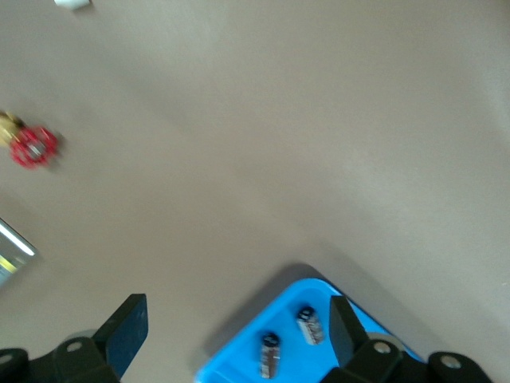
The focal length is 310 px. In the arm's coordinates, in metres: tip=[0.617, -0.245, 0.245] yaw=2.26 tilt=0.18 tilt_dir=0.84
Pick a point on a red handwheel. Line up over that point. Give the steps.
Red handwheel: at (34, 145)
Where the gripper would land: (243, 192)
Gap right in the image ≈ -0.238 m
Gap up in the image ≈ 0.070 m
Image right, in the arm's axes = (cos(yaw), sin(yaw)) = (cos(2.26), sin(2.26)) = (-0.636, 0.772)
Image up, in the arm's axes = (-sin(yaw), cos(yaw)) = (-0.772, -0.636)
Move = gap right · image right + gap up · image up = -0.238 · (-0.636, 0.772) + 0.070 · (-0.772, -0.636) = (0.097, -0.228) m
Goal = tip + move = (0.617, -0.245) + (0.097, -0.228) = (0.714, -0.473) m
Length of the move = √(0.097² + (-0.228)²) = 0.248 m
Lined up already (within 0.02 m)? 0.248 ≥ 0.02, so no
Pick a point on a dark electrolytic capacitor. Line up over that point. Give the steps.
Dark electrolytic capacitor: at (308, 322)
Where the gripper would land: (243, 192)
Gap right in the image ≈ 0.085 m
Gap up in the image ≈ -0.186 m
Image right, in the arm's axes = (cos(yaw), sin(yaw)) = (cos(2.26), sin(2.26)) = (-0.636, 0.772)
Image up, in the arm's axes = (-sin(yaw), cos(yaw)) = (-0.772, -0.636)
Move = gap right · image right + gap up · image up = 0.085 · (-0.636, 0.772) + (-0.186) · (-0.772, -0.636) = (0.090, 0.184) m
Goal = tip + move = (0.617, -0.245) + (0.090, 0.184) = (0.707, -0.061) m
Length of the move = √(0.090² + 0.184²) = 0.205 m
Lined up already (within 0.02 m)? 0.205 ≥ 0.02, so no
